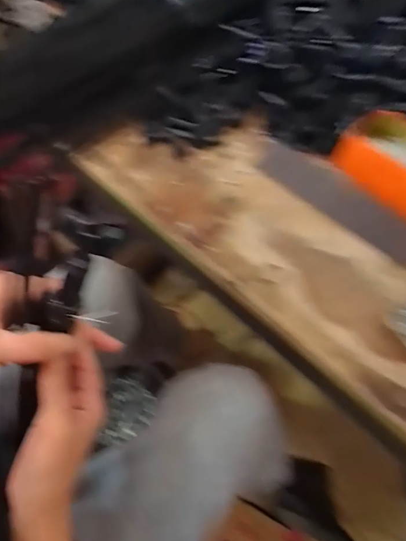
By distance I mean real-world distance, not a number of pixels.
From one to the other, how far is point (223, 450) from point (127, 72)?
471 mm

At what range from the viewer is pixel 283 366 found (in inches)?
33.30

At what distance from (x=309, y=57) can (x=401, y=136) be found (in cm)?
16.2

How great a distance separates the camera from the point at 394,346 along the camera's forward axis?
40.4cm

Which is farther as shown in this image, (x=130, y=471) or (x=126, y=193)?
(x=126, y=193)

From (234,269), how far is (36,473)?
0.28 metres

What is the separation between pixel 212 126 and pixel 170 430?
0.39 metres

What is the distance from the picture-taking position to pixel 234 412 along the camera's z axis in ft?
1.28

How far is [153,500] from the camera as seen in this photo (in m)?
0.35

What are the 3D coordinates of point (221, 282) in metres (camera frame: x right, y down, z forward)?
(0.013, 0.015, 0.420)

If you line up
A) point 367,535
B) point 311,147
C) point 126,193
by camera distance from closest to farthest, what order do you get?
point 126,193 → point 311,147 → point 367,535

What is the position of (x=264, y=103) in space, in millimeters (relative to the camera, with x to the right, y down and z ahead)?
(73, -225, 552)

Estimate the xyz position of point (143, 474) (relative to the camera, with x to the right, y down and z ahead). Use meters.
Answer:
(-0.064, 0.207, 0.362)

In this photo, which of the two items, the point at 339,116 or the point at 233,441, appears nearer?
the point at 233,441

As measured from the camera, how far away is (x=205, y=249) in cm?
43.1

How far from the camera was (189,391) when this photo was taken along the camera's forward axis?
0.41 m

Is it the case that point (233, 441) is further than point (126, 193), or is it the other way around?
point (126, 193)

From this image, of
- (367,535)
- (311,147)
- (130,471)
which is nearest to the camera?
(130,471)

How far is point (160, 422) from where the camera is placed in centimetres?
39.2

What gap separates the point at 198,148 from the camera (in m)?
0.51

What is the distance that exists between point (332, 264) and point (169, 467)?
0.922ft

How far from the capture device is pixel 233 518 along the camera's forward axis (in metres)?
0.89

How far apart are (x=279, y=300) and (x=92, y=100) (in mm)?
357
